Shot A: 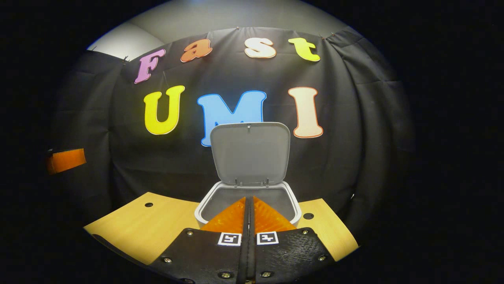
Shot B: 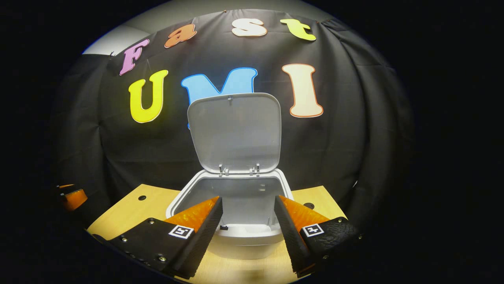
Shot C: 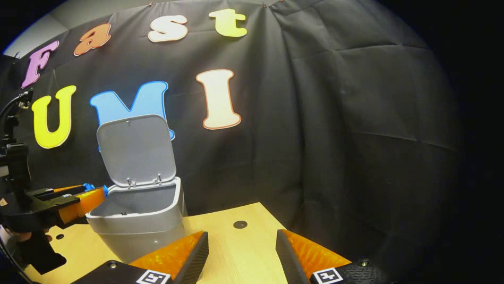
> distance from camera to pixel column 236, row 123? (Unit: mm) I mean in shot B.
258 millimeters.
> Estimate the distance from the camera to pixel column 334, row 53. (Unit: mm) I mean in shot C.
596 millimeters.
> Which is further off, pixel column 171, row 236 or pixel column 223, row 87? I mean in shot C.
Pixel column 223, row 87.
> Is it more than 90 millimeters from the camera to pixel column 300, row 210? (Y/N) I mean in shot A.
Y.
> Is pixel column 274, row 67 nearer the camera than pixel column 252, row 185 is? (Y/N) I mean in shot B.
N.
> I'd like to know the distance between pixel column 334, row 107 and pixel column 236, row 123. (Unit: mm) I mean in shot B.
531 millimeters.
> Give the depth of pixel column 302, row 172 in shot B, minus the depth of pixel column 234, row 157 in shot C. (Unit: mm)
-164 millimeters.
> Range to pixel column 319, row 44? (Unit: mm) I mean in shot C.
644 millimeters.
